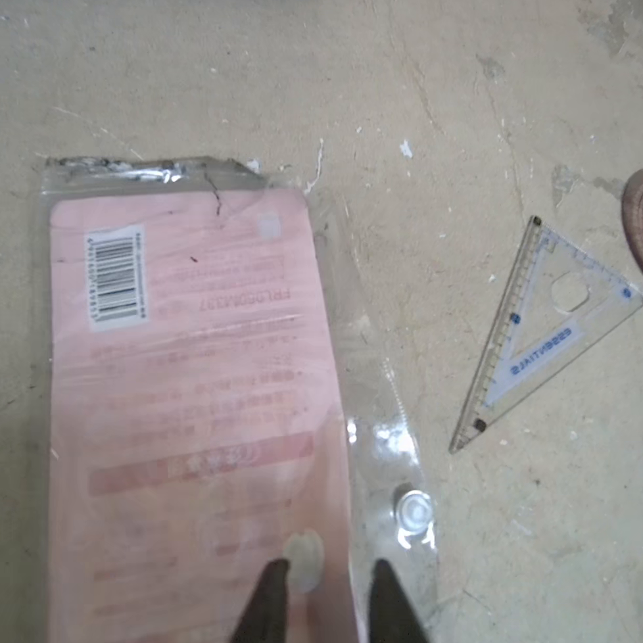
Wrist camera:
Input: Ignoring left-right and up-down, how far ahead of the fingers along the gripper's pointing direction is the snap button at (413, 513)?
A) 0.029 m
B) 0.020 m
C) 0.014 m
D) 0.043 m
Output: D
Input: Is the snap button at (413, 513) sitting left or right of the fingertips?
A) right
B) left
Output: A
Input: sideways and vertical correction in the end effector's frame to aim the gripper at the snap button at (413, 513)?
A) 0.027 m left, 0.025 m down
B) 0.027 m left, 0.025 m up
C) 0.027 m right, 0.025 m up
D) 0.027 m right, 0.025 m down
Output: D
